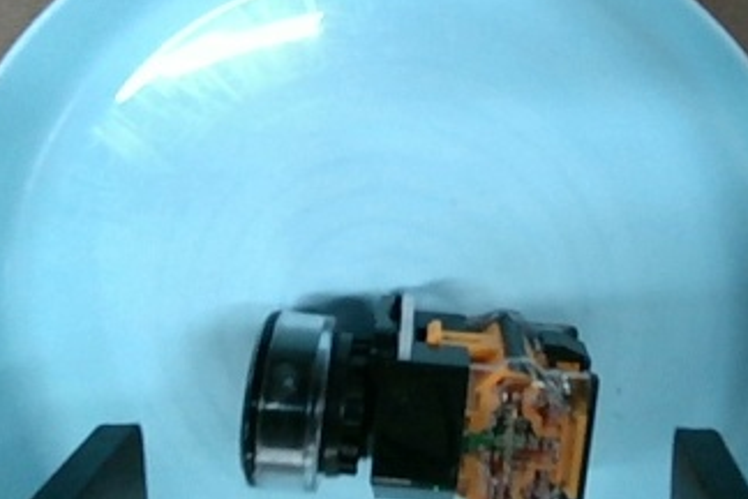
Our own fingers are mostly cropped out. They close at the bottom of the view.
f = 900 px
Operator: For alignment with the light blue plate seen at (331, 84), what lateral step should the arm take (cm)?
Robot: 1.7 centimetres left
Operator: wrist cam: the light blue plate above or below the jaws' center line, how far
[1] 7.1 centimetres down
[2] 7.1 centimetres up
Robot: 2
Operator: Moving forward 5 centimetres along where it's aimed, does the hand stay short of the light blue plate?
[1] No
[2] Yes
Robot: 1
